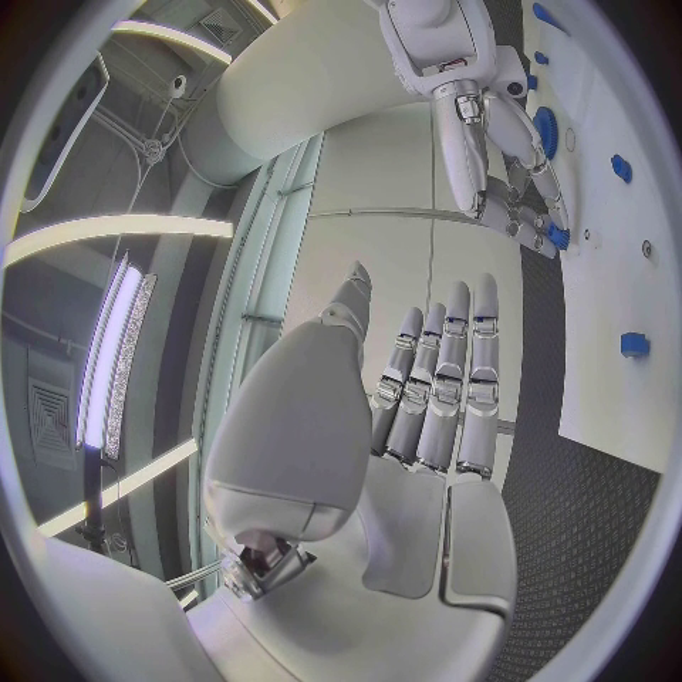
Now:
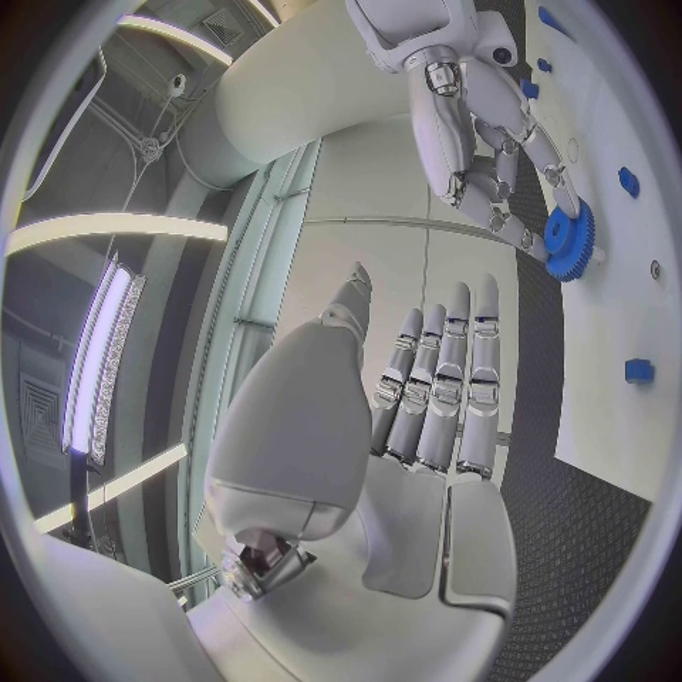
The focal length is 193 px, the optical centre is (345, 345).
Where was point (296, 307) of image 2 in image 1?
[303, 301]
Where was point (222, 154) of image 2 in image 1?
[225, 152]
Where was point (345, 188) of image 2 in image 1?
[350, 181]
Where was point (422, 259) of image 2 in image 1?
[428, 250]
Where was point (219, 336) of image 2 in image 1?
[227, 332]
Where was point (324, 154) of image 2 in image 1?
[327, 147]
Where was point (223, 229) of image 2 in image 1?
[229, 226]
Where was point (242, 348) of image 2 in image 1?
[249, 344]
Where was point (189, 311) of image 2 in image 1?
[197, 309]
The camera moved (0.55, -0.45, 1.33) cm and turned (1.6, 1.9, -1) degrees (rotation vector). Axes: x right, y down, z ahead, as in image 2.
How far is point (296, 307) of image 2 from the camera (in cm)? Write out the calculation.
In image 1: (303, 301)
Lens distortion: too large to triangulate
Depth ≈ 123.3 cm
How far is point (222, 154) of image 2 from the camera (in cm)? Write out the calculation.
In image 1: (225, 152)
Lens distortion: too large to triangulate
Depth ≈ 116.0 cm
